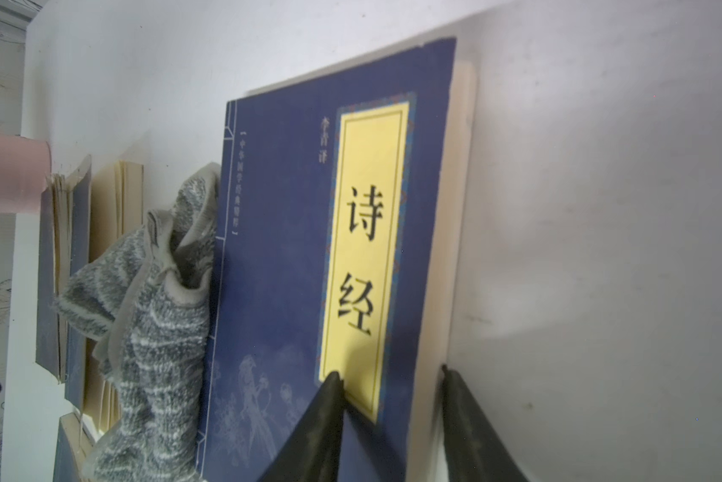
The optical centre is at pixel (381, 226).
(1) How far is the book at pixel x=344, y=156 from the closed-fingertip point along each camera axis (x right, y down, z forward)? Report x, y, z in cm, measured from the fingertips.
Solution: (-1.5, -7.4, 0.9)
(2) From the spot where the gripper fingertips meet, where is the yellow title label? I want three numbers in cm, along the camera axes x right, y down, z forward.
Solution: (-0.4, -8.1, 0.3)
